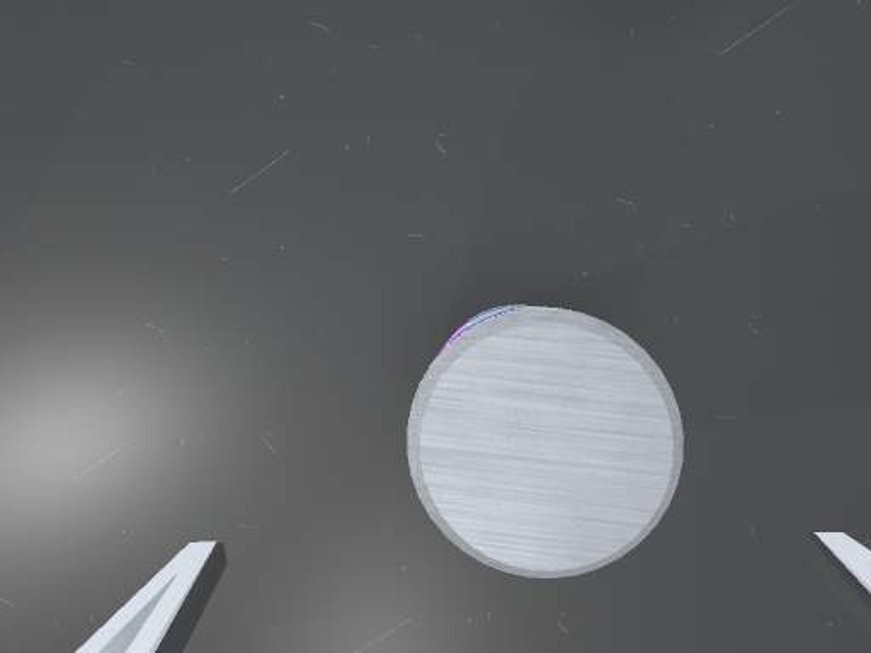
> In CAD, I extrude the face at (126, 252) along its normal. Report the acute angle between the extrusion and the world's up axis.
0 degrees.
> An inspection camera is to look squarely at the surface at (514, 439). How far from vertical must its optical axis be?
0 degrees.
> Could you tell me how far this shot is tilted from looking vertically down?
5 degrees.
